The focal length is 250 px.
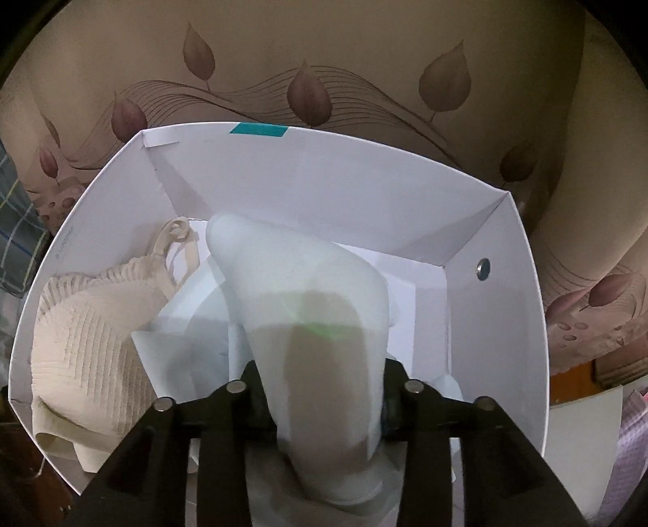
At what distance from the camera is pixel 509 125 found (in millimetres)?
190

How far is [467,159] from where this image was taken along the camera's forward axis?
25.9 centimetres

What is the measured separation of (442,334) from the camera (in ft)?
0.678

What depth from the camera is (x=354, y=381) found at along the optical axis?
7.8 centimetres

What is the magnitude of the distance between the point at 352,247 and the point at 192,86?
0.276 metres

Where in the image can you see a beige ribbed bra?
(93, 337)

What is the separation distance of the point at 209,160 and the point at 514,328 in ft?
0.810

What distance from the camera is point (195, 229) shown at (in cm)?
22.6

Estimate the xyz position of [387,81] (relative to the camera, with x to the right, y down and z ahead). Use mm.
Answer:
(63, -197, 193)

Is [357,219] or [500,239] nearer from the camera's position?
[500,239]

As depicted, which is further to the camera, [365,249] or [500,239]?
[365,249]

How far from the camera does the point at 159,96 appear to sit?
0.680 ft

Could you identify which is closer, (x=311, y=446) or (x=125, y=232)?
(x=311, y=446)

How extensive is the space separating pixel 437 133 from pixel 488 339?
22.9 cm

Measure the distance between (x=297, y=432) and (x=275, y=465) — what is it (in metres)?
0.016

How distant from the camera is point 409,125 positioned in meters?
0.238

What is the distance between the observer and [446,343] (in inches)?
7.98

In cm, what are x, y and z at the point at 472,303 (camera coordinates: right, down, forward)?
(12.0, 2.4, 17.8)
